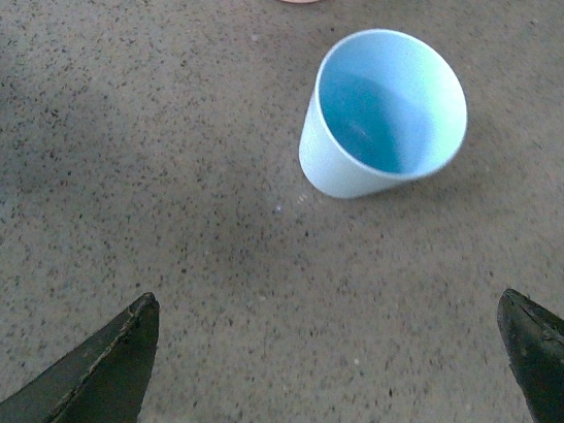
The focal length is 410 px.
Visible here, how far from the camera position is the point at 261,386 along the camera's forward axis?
0.229 m

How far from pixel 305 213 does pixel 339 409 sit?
0.116m

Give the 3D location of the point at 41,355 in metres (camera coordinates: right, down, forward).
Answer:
(-0.123, 0.073, 0.211)

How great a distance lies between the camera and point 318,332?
242mm

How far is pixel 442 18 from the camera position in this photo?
0.316 m

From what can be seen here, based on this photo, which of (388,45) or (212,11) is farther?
(212,11)

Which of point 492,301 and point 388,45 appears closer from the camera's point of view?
point 388,45

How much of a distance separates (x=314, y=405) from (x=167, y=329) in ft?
0.307

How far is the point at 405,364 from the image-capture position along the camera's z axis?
0.248 meters

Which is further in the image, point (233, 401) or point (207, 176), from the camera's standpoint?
point (207, 176)

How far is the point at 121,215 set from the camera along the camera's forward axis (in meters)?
0.235

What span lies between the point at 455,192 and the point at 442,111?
0.093 m

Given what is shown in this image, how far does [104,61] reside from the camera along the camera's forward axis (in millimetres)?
254

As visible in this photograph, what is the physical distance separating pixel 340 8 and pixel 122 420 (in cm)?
29.8

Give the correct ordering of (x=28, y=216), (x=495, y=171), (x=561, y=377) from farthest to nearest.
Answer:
1. (x=495, y=171)
2. (x=28, y=216)
3. (x=561, y=377)

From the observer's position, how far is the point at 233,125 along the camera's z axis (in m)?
0.261

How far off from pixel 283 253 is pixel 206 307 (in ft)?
0.178

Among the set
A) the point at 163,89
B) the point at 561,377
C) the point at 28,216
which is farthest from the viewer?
the point at 163,89

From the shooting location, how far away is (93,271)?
0.225 metres

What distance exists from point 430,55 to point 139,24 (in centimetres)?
18.1

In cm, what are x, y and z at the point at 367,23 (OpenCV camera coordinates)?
(6.3, -13.9, 30.0)

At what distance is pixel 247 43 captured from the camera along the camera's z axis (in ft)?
0.906

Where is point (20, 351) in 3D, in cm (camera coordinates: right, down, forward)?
(-13.3, 7.1, 21.0)
